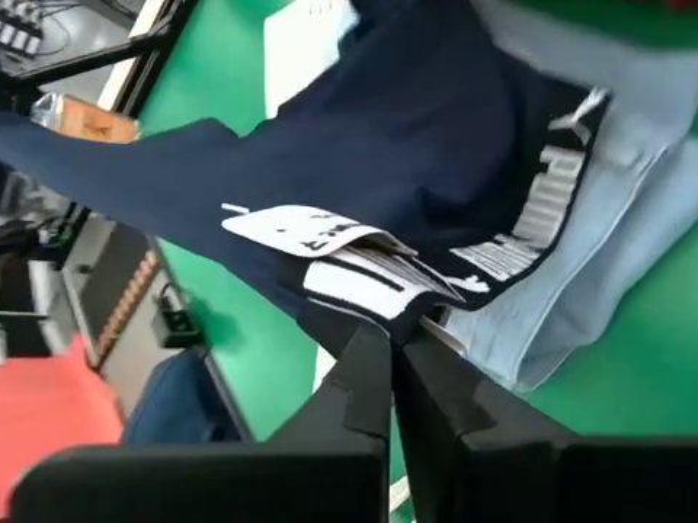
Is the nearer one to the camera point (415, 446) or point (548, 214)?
point (415, 446)

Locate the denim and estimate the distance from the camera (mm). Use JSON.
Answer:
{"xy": [634, 218], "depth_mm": 291}

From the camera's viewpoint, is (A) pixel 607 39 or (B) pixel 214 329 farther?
(B) pixel 214 329

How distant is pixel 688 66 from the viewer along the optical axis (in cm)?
27.9

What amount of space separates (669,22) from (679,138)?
0.103 meters

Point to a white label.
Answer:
(365, 276)

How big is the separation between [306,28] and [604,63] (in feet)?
1.175

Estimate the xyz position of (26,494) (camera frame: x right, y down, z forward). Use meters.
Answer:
(-0.025, 0.018, 0.035)

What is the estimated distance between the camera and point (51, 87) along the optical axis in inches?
30.29

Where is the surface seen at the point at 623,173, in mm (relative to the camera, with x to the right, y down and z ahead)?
(166, -53, 289)

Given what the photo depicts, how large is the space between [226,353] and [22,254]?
1.912ft

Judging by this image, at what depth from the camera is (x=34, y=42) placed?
83.34 inches

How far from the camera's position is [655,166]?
28.0 cm

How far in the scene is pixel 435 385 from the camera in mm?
72

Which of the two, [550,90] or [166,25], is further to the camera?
[166,25]

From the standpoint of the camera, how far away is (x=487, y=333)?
0.325 metres

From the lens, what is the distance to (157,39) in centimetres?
77.9

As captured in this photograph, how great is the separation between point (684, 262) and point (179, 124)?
2.242 feet

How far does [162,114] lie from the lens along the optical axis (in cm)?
78.6
